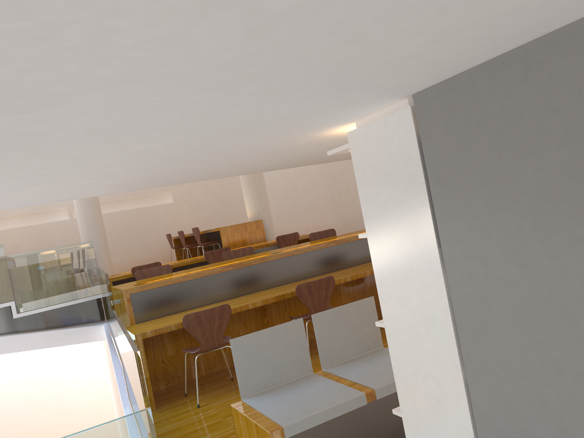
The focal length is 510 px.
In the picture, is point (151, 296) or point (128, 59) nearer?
point (128, 59)

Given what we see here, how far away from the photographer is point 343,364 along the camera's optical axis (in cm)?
300

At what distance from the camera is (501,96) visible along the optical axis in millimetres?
1220

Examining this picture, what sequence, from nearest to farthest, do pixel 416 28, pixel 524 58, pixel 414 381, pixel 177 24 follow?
pixel 177 24, pixel 416 28, pixel 524 58, pixel 414 381

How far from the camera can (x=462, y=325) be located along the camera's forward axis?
4.81ft

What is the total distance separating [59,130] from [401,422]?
9.19 ft

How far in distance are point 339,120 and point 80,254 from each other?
632 cm

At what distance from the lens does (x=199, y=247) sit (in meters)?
11.1

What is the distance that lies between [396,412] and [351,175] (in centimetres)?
739

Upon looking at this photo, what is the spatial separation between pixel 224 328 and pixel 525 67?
3.19 meters

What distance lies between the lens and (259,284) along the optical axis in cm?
492

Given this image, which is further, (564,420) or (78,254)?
(78,254)

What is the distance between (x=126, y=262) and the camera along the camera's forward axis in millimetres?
10900

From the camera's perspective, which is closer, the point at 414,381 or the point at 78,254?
the point at 414,381

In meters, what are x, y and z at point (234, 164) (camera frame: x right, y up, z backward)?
(-0.26, 0.25, -2.33)

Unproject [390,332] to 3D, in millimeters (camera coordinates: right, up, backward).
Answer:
(348, -402, -1788)

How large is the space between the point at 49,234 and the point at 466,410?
10314 millimetres

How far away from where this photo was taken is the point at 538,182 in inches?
46.2

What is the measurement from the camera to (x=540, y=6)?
2.95 feet

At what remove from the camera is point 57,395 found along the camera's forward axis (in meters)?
10.1

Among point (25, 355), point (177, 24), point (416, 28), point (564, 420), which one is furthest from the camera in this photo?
point (25, 355)

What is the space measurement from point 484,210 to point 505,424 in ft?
1.95

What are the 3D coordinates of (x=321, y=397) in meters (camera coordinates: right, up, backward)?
(0.15, -0.90, -2.55)
